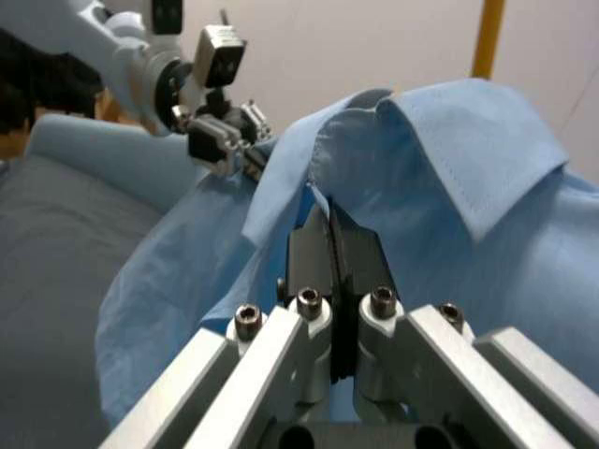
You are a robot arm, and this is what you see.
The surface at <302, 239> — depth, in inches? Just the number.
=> 4.6
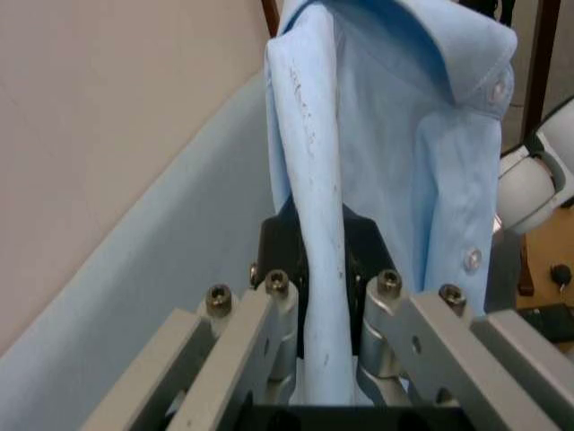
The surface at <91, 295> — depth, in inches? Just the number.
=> 20.5
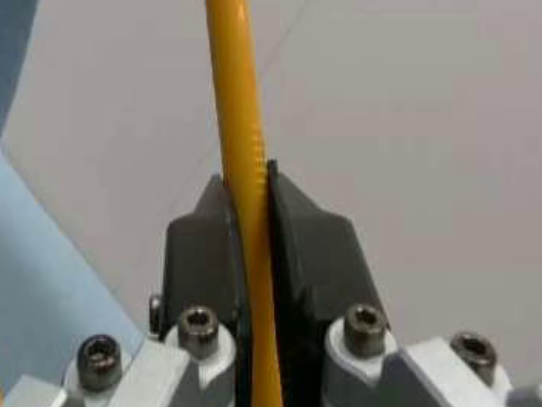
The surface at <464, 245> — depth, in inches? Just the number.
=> 23.8
